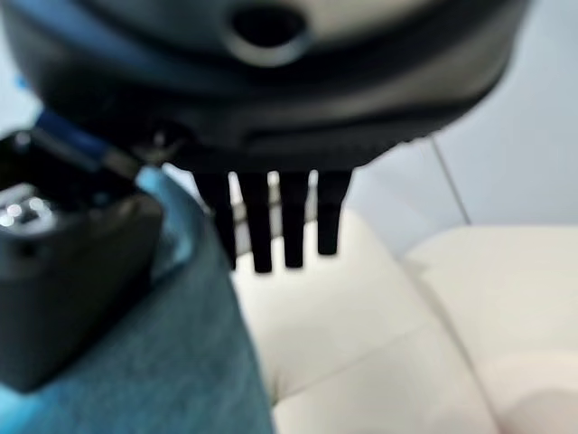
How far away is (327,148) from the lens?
66 mm

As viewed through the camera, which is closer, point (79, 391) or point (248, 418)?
point (79, 391)

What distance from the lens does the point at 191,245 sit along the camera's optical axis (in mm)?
66

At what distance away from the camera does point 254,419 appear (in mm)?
83

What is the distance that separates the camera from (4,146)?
0.049m

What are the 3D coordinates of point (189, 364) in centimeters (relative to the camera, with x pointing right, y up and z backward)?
(-2.5, -3.4, -6.8)

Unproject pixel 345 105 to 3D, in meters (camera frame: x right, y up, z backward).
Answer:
(0.011, 0.023, -0.053)

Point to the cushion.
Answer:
[153, 363]

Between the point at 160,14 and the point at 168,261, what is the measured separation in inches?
1.81

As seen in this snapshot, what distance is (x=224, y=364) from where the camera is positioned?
0.244 feet

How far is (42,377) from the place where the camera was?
5.3cm

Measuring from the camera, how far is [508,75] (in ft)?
1.558

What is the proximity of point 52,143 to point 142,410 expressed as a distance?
59 millimetres

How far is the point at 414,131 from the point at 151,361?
0.255 ft

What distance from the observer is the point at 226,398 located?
0.246 ft

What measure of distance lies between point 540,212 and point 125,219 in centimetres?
62.2

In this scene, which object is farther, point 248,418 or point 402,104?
point 248,418
